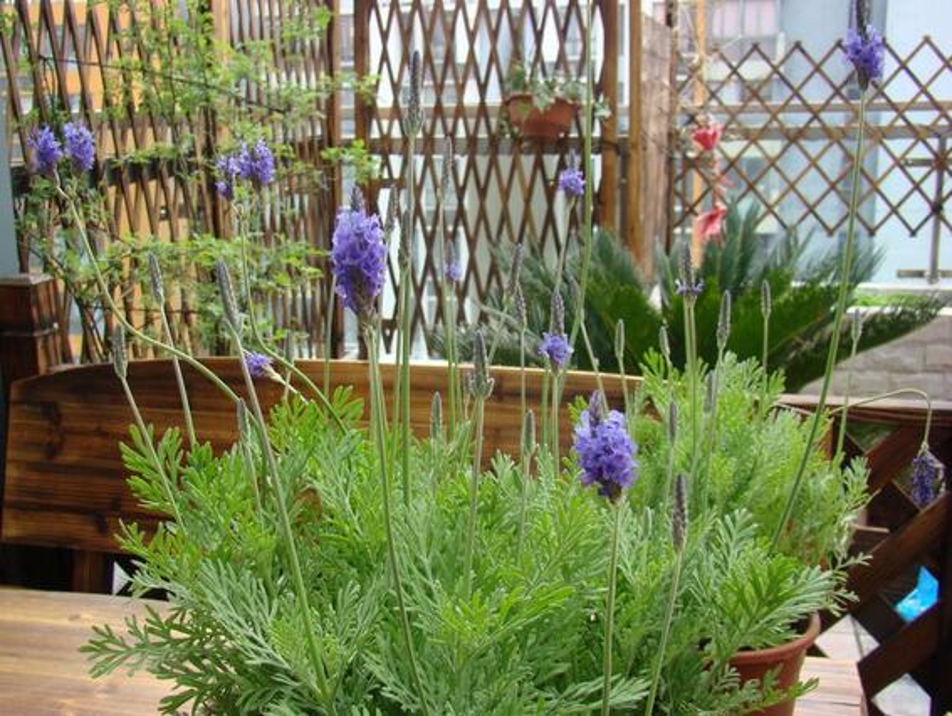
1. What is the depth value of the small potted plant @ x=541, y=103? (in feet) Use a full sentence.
The small potted plant @ x=541, y=103 lies at roughly 12.6 feet from the camera.
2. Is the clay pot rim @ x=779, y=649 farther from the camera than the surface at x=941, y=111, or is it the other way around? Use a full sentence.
Of the clay pot rim @ x=779, y=649 and the surface at x=941, y=111, the more distant from the viewpoint is the surface at x=941, y=111.
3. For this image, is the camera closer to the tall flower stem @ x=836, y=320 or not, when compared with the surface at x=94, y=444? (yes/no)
Yes.
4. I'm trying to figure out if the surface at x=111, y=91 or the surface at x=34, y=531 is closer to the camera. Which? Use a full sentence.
Looking at the surface at x=111, y=91 and the surface at x=34, y=531, the camera sits closer to the surface at x=34, y=531.
